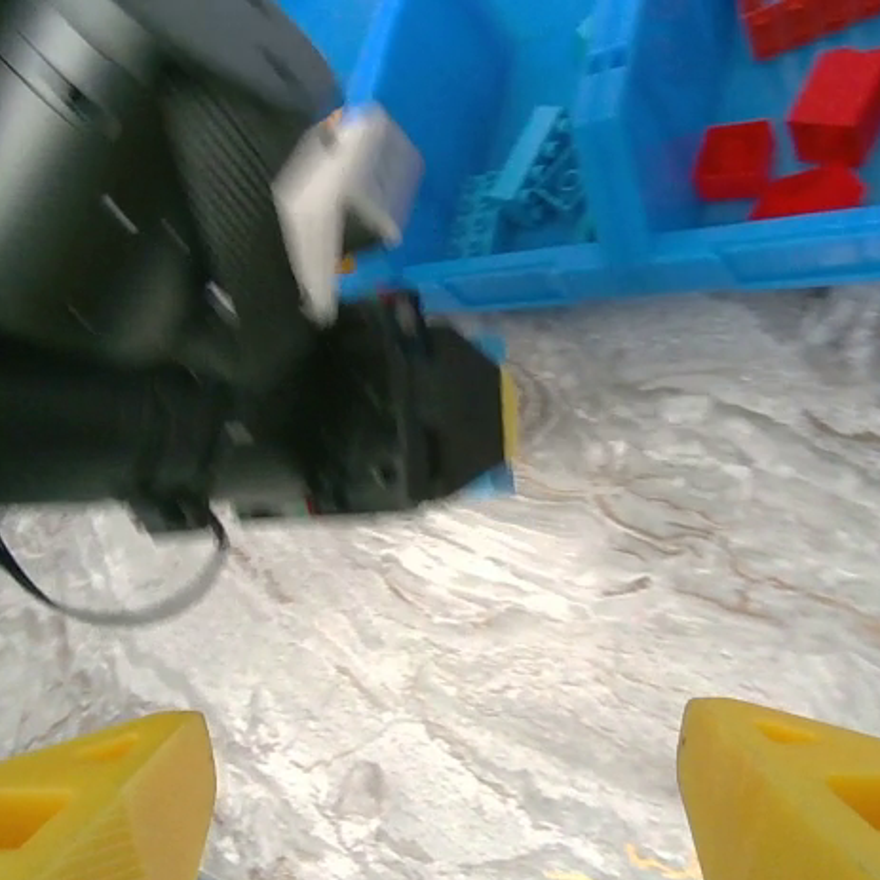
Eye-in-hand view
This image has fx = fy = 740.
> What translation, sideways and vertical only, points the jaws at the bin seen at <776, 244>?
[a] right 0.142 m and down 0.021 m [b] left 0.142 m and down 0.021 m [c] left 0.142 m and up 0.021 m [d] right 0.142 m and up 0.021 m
[d] right 0.142 m and up 0.021 m
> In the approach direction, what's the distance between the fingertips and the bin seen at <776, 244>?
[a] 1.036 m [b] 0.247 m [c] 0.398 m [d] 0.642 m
[b] 0.247 m
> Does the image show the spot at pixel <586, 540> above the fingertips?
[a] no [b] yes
[b] yes
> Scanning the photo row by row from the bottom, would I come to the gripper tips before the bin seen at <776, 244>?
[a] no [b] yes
[b] yes
